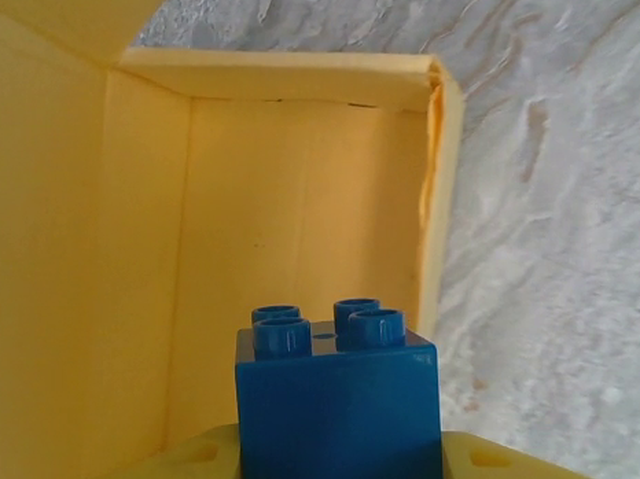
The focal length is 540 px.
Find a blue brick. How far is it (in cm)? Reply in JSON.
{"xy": [339, 397], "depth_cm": 8.3}
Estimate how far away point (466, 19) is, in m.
0.17
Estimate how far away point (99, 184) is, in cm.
16.1
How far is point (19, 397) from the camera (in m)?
0.14
